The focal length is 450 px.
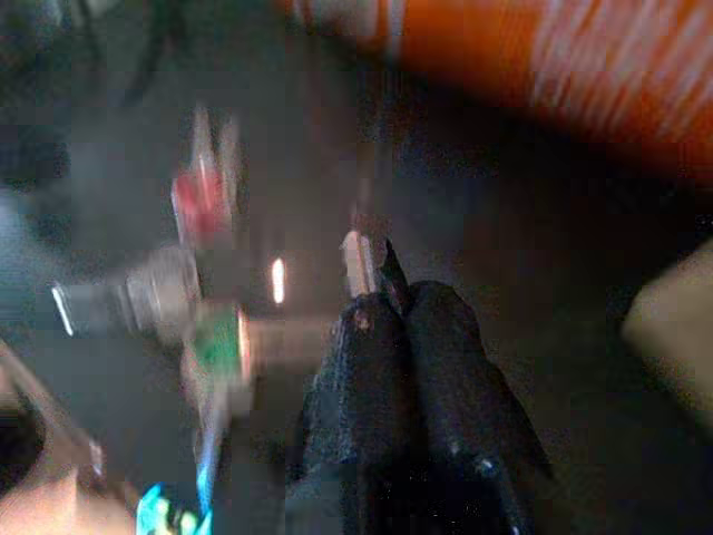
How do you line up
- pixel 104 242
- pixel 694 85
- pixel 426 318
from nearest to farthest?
pixel 426 318
pixel 694 85
pixel 104 242

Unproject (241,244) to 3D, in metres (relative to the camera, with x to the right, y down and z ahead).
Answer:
(-0.040, -0.007, 0.158)

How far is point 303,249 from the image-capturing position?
157 mm

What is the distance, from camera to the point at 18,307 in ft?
0.51

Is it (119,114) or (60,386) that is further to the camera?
(119,114)

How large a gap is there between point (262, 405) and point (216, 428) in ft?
0.05

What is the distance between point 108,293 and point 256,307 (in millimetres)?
52

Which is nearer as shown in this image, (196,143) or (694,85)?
(694,85)

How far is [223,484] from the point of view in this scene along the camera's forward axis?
0.448ft

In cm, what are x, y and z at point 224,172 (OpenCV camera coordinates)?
(-4.9, -3.4, 16.6)

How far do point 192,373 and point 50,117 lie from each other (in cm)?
12.3

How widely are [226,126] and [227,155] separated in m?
0.01

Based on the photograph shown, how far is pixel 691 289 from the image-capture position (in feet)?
0.44

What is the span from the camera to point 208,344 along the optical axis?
0.480 feet

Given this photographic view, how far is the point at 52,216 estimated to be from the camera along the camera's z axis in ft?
0.54

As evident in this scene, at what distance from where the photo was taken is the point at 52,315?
0.15m

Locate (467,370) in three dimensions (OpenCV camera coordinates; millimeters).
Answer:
(16, 16, 66)

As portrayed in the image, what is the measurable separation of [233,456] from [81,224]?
0.10 metres

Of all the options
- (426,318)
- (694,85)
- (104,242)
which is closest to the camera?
(426,318)

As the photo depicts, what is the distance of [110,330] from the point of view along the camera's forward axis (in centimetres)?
15.1

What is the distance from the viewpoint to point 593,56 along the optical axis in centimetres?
14.3

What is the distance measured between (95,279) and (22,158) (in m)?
0.06

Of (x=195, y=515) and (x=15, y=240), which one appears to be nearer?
(x=195, y=515)
